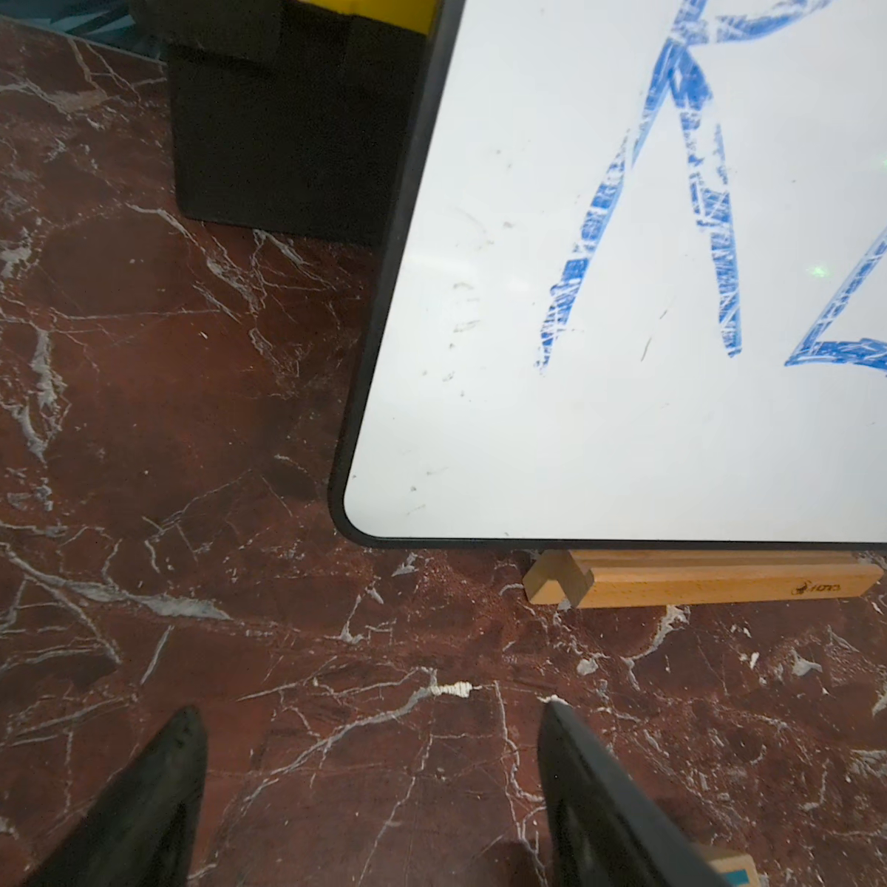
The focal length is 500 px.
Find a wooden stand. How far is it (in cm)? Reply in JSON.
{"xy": [580, 577], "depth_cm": 21.5}
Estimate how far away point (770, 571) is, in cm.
24.1
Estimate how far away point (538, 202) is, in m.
0.13
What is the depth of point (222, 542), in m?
0.23
